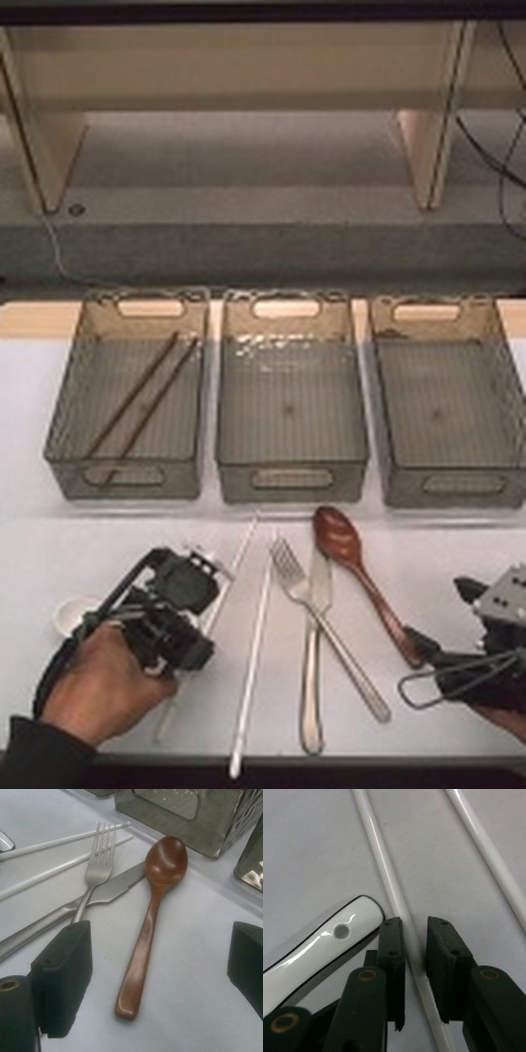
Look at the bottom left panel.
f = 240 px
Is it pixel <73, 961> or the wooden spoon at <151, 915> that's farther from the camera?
The wooden spoon at <151, 915>.
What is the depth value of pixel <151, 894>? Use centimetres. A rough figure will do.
Approx. 21 cm.
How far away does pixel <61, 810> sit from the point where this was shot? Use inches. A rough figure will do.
Approx. 12 in.
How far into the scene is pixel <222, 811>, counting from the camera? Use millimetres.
Approx. 210 mm.
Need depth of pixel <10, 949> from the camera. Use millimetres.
Approx. 182 mm.
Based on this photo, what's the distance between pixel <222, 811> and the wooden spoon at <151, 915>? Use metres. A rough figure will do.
Approx. 0.12 m.
